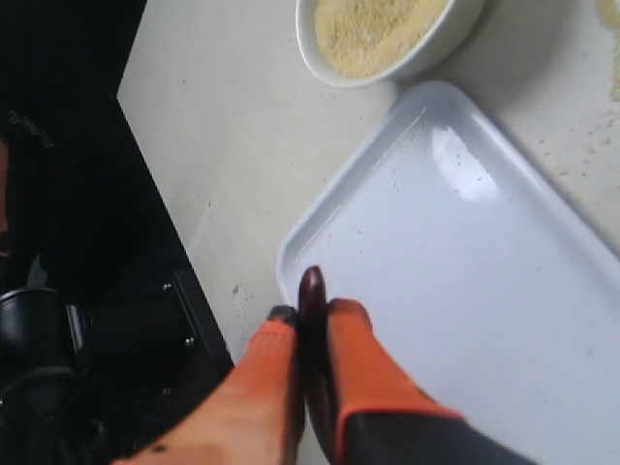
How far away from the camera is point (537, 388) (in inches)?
8.47

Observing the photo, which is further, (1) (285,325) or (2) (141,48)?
(2) (141,48)

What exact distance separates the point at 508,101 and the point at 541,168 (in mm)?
40

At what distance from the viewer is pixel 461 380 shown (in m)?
0.243

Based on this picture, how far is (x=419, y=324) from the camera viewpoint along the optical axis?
266mm

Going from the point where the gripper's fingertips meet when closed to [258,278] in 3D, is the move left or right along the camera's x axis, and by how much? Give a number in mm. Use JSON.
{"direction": "left", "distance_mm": 44}

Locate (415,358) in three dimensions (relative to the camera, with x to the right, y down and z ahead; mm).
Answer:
(59, 81, 266)

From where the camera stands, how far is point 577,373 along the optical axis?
0.667ft

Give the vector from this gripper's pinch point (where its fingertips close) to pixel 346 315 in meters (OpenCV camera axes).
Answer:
(0.007, -0.010, -0.012)

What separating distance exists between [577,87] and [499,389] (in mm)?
144

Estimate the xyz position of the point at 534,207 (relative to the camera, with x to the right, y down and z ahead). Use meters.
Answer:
(0.106, -0.002, 0.225)

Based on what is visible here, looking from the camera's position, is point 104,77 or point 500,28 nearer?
point 500,28

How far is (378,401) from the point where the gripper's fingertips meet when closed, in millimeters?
46

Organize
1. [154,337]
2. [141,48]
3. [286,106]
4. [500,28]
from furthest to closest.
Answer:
[141,48]
[154,337]
[286,106]
[500,28]

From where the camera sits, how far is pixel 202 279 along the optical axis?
47.5 centimetres

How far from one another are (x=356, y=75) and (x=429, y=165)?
0.065m

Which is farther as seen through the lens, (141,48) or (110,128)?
(110,128)

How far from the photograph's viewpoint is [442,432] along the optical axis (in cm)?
6.6

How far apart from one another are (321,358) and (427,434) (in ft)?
0.142

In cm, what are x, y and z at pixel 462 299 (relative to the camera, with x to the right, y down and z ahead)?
(7.9, 4.5, 24.7)

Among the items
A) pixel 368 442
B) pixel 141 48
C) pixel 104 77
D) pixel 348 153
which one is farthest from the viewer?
pixel 104 77

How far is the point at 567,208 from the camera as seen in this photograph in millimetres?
212

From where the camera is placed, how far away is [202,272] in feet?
1.563

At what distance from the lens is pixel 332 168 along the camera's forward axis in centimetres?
34.1

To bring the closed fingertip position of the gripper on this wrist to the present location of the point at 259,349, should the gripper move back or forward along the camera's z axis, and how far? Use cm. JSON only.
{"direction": "back", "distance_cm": 2.6}

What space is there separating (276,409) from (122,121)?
30.11 inches
